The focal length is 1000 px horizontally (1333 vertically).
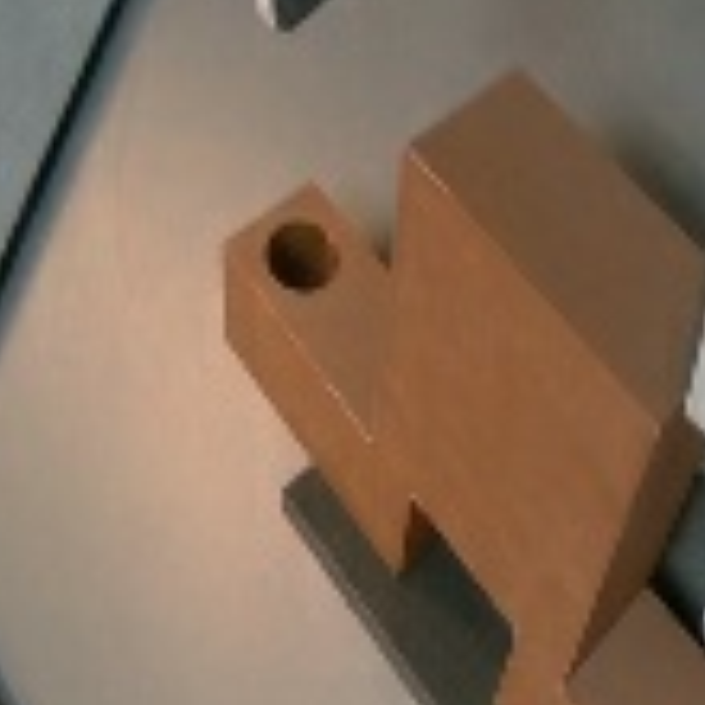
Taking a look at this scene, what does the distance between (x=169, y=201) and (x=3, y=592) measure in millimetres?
129

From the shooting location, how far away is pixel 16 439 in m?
0.374

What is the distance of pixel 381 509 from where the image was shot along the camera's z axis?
9.55 inches

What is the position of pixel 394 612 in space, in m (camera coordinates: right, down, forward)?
(0.011, 0.048, 0.246)

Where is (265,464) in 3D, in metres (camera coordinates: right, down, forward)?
(-0.026, 0.026, 0.312)

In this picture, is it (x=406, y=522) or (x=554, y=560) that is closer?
(x=554, y=560)

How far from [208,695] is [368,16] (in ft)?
0.546

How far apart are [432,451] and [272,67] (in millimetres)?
138

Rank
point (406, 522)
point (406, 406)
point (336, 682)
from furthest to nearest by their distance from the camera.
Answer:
point (336, 682) → point (406, 522) → point (406, 406)

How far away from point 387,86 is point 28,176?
14.1 centimetres

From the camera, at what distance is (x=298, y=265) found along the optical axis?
27.7cm

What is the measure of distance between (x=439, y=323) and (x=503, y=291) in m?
0.022

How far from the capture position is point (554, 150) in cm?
18.1

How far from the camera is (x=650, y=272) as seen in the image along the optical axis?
0.168 meters

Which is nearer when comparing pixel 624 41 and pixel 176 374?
pixel 624 41

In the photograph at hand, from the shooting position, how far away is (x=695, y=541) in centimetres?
23.4

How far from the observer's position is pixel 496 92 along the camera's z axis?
18.7cm

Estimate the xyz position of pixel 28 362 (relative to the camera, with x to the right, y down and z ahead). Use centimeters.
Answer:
(-11.6, 0.3, 37.1)

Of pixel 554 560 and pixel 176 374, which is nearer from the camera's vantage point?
pixel 554 560

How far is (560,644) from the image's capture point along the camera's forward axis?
0.200m

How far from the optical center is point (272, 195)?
12.33 inches

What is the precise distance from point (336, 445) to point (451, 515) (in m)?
0.043

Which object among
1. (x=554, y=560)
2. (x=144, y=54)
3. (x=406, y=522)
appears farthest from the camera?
(x=144, y=54)
